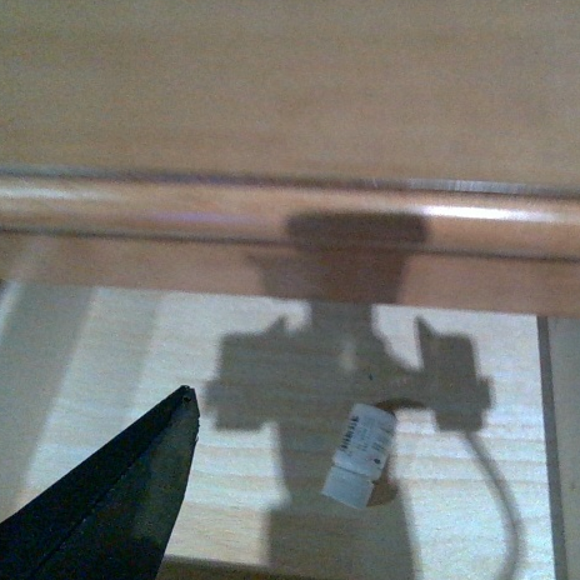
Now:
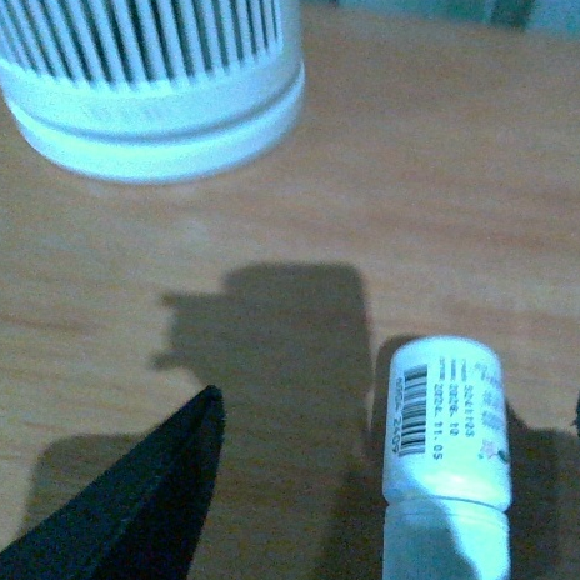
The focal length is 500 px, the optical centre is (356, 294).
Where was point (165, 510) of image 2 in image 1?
on the gripper
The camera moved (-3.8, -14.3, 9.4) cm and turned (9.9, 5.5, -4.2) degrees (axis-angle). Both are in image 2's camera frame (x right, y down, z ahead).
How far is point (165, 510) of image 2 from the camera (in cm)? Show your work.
In image 1: it moves with the camera, so can't triangulate
Estimated depth ~ 7.5 cm
